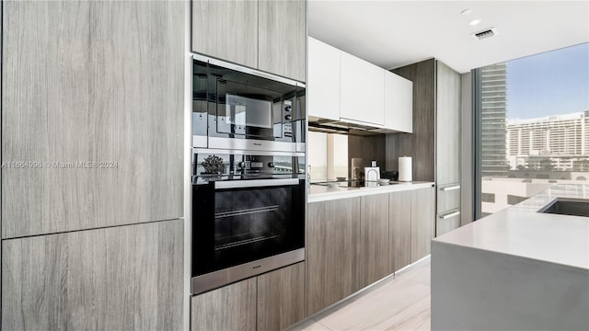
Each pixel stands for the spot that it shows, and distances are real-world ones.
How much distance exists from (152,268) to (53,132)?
2.26ft

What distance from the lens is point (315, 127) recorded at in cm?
277

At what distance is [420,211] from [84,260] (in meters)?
2.92

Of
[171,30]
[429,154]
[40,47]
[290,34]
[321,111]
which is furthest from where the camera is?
[429,154]

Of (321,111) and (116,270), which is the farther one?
(321,111)

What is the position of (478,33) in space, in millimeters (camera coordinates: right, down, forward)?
(1725, -1241, 2654)

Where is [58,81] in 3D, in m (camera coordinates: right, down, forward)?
(-0.90, -0.32, 1.07)

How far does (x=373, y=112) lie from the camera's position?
2844 mm

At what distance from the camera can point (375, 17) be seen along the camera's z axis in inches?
93.2

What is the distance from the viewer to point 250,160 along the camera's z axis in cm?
166

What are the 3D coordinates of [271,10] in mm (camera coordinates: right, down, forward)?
(-139, -955, 1740)

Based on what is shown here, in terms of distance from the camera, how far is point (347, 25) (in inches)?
98.6

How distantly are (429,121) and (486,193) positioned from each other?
133cm

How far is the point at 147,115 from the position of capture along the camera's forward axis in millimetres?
1283

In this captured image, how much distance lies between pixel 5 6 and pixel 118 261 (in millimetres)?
1015

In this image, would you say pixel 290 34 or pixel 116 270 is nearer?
pixel 116 270

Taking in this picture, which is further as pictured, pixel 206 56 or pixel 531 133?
pixel 531 133

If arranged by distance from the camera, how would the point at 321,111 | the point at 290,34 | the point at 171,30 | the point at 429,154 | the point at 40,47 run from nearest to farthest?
the point at 40,47 → the point at 171,30 → the point at 290,34 → the point at 321,111 → the point at 429,154

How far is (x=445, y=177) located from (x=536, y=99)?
1388 mm

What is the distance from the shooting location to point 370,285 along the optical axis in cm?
245

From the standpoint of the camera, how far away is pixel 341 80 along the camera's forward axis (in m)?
2.47

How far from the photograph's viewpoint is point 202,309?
144cm

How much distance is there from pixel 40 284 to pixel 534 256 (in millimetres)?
1549
